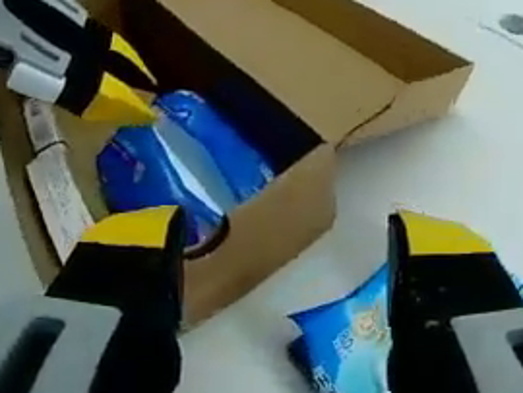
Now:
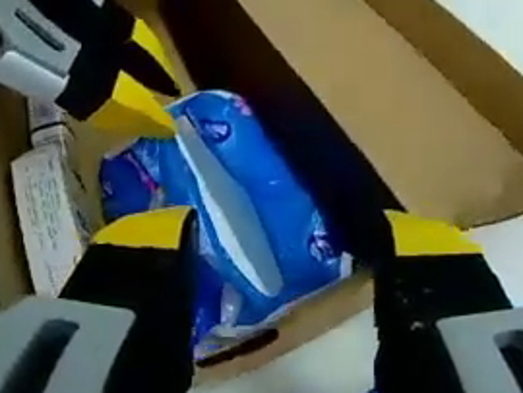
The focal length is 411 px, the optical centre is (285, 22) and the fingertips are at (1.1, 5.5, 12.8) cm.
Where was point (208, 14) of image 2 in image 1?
[163, 37]
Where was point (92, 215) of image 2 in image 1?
[94, 207]
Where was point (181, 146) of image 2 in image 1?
[154, 130]
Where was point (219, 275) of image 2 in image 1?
[195, 215]
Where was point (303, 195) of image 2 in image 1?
[253, 151]
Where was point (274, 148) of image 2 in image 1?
[226, 122]
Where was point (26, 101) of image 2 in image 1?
[26, 124]
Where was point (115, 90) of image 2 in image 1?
[101, 87]
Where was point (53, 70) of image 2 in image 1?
[53, 75]
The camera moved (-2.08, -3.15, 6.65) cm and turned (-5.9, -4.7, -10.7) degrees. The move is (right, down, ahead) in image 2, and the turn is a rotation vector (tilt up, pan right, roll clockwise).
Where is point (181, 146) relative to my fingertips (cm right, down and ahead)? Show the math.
Same point in image 1: (154, 130)
Lens distortion: small
Corrected for the turn = (154, 130) rotated by (5.9, 4.7, 10.7) degrees = (179, 62)
Shift in y = 62 − 146 = -84 px
Pixels from centre = 62 − 22 = 40 px
Depth = (focal length × move down − pixels from centre × move ahead) ÷ shift = (411 × (-3.15) − 40 × 6.65) ÷ (-84) = (-1294.65 − 266) ÷ (-84) = -1560.65 ÷ (-84) = 18.6 cm
Right of the camera ≈ -5.0 cm
Down from the camera ≈ 5.9 cm
From the fingertips = (right, down, depth) − fingertips = (-5.0, 5.9, 18.6) − (1.1, 5.5, 12.8) = (-6.1, 0.4, 5.8) cm
If I closed now, would that point be between the fingertips? no
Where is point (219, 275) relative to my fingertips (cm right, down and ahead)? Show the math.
Same point in image 1: (195, 215)
Lens distortion: too large to triangulate
Depth ≈ 14.6 cm
Right of the camera ≈ -2.7 cm
Down from the camera ≈ 10.6 cm
From the fingertips = (right, down, depth) − fingertips = (-2.7, 10.6, 14.6) − (1.1, 5.5, 12.8) = (-3.8, 5.1, 1.8) cm
If I closed now, would that point be between the fingertips? no
